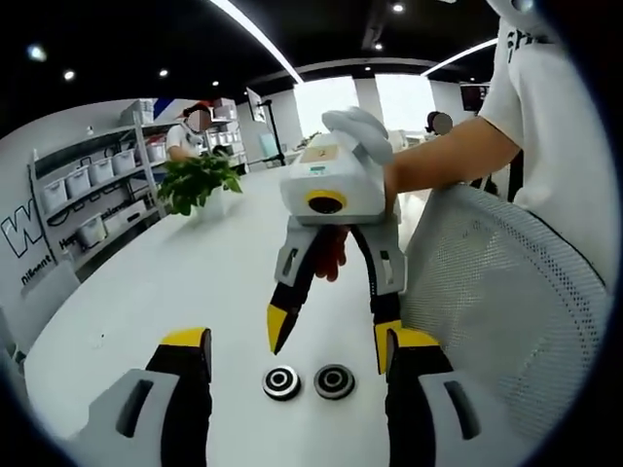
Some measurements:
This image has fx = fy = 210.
**point (335,339) further from lens than point (337,187)**
yes

**point (414,119) further from lens than point (283,312)**
yes

**point (216,128) further from lens than point (466,250)**
yes

